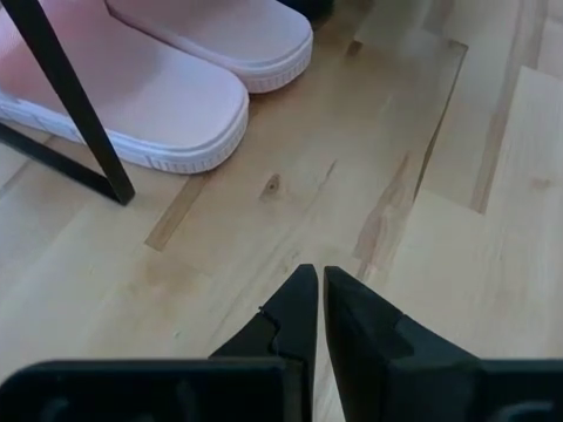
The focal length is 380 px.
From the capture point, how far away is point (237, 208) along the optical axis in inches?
9.02

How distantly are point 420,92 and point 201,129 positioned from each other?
0.169m

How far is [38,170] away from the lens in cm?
23.2

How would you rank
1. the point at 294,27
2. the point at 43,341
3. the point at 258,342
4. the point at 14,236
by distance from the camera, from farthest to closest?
the point at 294,27, the point at 14,236, the point at 43,341, the point at 258,342

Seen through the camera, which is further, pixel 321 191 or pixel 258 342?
pixel 321 191

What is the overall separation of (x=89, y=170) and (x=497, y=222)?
10.02 inches

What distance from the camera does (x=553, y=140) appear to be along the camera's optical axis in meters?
0.270

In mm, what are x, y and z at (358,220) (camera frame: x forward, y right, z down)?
(230, 47, 6)

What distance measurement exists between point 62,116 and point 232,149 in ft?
0.328

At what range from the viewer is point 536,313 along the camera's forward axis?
0.209 meters

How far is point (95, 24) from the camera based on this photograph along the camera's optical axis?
0.255m

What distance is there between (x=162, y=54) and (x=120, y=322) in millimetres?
168

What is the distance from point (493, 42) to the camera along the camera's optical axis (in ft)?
1.038

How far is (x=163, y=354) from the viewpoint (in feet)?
0.619

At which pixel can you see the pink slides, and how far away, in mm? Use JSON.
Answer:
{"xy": [142, 81], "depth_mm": 237}

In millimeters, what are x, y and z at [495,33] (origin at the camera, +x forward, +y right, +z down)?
(322, 184, -153)

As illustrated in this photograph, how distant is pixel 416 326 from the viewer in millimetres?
68

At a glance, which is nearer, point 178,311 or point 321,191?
point 178,311
